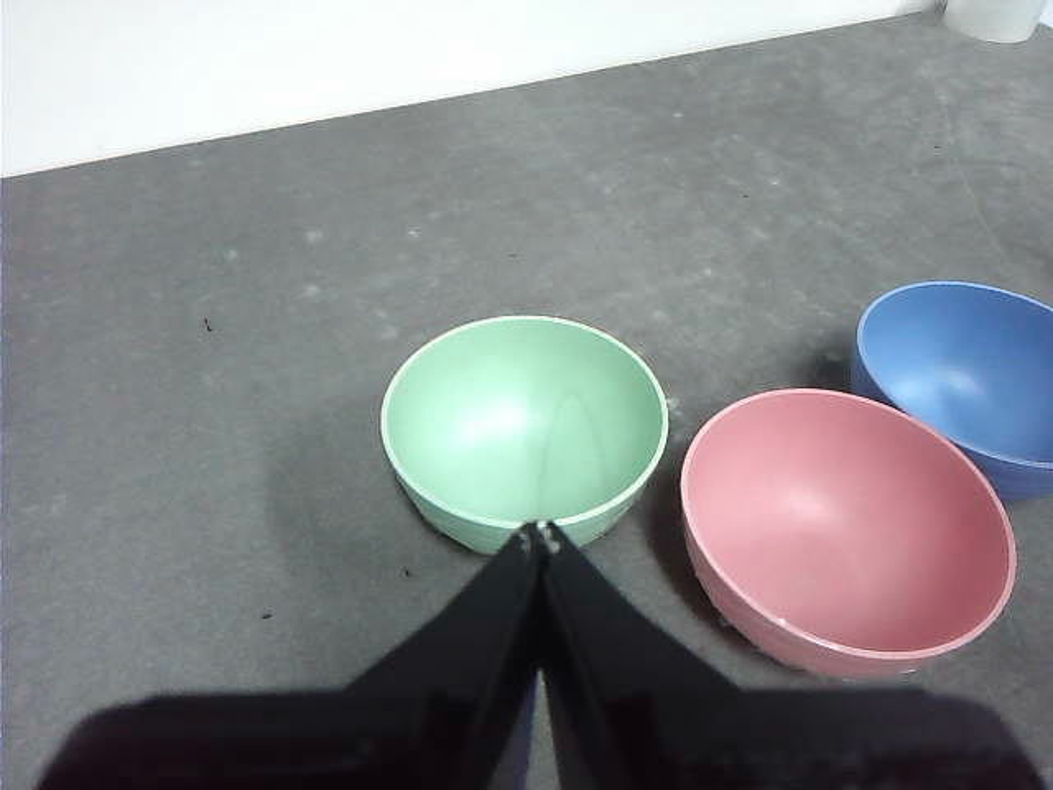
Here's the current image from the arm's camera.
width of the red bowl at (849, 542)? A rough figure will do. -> approx. 144 mm
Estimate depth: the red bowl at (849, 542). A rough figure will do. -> approx. 416 mm
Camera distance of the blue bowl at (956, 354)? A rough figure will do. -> approx. 495 mm
